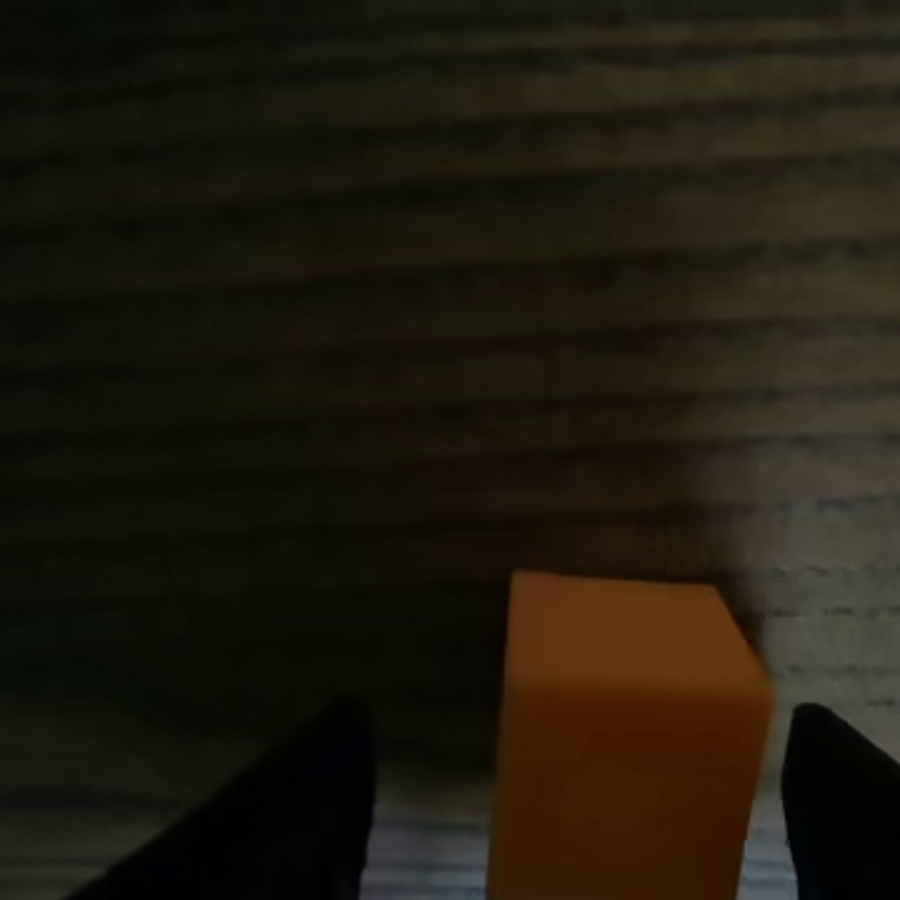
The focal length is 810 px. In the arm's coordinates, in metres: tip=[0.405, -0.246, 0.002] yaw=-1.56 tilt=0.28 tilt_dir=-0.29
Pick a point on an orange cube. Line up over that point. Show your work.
Orange cube: pixel (626, 753)
Where the gripper would land: (573, 750)
Gap right in the image ≈ 0.003 m
Gap up in the image ≈ 0.011 m
Image right, in the arm's axes = (cos(yaw), sin(yaw)) = (cos(-1.56), sin(-1.56)) = (0.011, -1.000)
Image up, in the arm's axes = (-sin(yaw), cos(yaw)) = (1.000, 0.011)
Move = gap right × image right + gap up × image up = 0.003 × (0.011, -1.000) + 0.011 × (1.000, 0.011) = (0.011, -0.003) m
Target = tip + move = (0.405, -0.246) + (0.011, -0.003) = (0.416, -0.249) m
Length of the move = √(0.011² + (-0.003)²) = 0.011 m
Lined up to begin with (within 0.02 m)? 0.011 < 0.02, so yes
